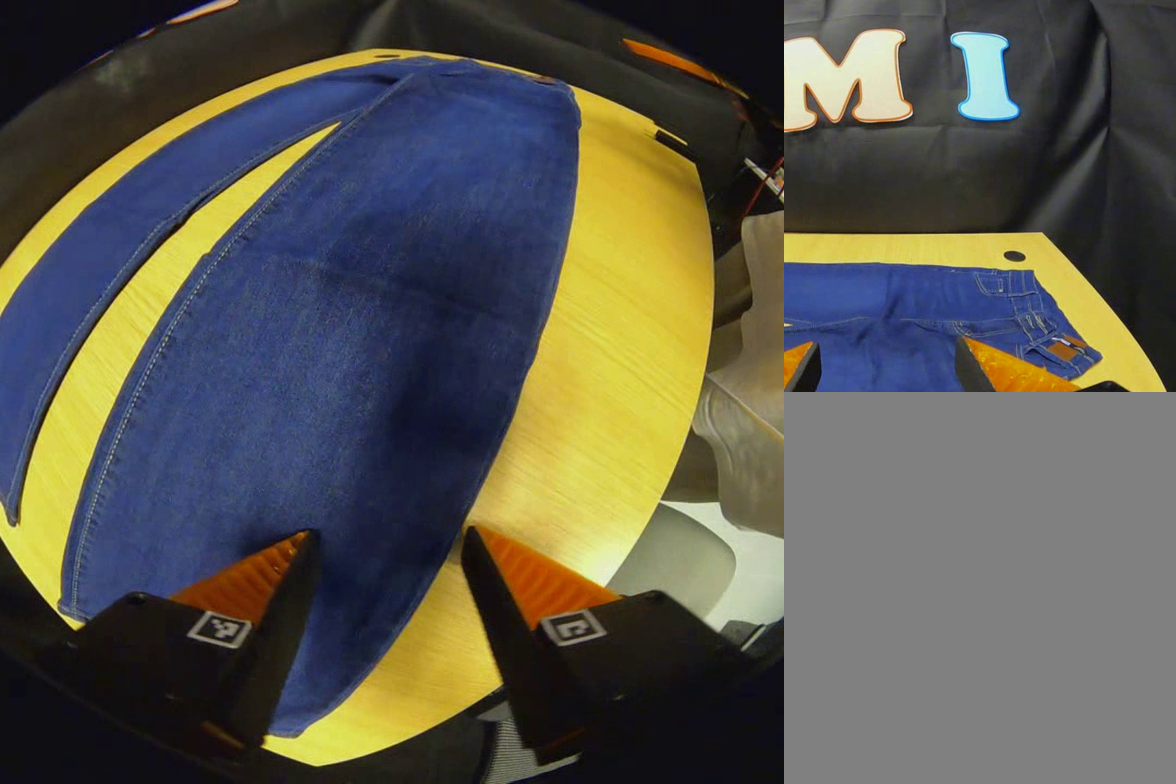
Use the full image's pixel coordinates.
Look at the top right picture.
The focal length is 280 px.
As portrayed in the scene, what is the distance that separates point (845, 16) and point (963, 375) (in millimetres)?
874

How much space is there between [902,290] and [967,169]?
442mm

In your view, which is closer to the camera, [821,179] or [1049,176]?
[821,179]

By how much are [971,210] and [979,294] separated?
37.5cm

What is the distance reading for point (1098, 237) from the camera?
99.2cm

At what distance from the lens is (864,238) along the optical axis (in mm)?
700

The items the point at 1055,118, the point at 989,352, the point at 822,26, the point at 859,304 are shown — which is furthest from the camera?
the point at 1055,118

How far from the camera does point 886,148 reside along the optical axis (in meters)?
0.694

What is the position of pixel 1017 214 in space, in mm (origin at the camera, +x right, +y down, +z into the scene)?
(123, 64, 888)

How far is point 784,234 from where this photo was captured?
64.4 centimetres

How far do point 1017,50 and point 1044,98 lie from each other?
185 mm

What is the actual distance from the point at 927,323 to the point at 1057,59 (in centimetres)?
92.4

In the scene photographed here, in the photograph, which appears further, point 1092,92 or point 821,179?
point 1092,92

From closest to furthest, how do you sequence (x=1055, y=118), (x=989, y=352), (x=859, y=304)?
1. (x=989, y=352)
2. (x=859, y=304)
3. (x=1055, y=118)

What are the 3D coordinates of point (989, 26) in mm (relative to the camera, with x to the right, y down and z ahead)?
(86, -582, 707)

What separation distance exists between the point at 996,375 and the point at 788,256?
2.068 feet

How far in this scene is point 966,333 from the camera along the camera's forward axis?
1.229 feet

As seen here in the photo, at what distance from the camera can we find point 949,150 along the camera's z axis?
0.754 m

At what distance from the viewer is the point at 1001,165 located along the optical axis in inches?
32.19

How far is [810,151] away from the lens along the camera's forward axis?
2.040 ft

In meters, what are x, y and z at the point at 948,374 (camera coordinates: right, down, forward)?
(-0.021, 0.258, 0.289)

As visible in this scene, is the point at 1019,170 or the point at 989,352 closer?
the point at 989,352

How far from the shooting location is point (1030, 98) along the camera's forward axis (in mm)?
801
